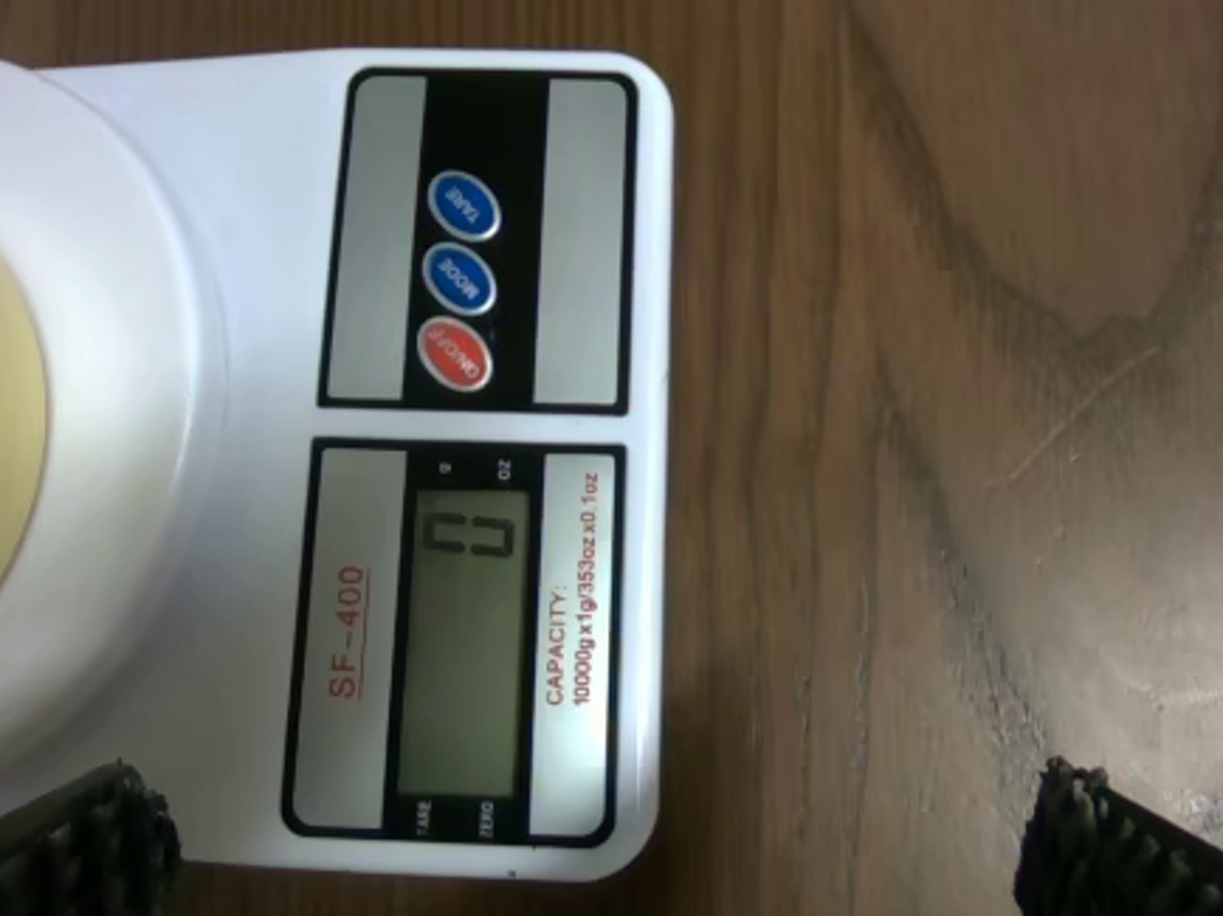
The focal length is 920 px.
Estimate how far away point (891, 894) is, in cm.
15.8
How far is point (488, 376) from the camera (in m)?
0.166
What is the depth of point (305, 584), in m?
0.160
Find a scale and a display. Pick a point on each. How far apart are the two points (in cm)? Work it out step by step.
Scale: pixel (325, 607), depth ~ 15.9 cm
Display: pixel (469, 536), depth ~ 16.1 cm
Difference across the image ~ 2.8 cm
Depth difference = 16.1 - 15.9 = 0.2 cm
Distance = sqrt(difference across the image**2 + depth difference**2) = sqrt(2.8**2 + 0.2**2) = 2.8 cm
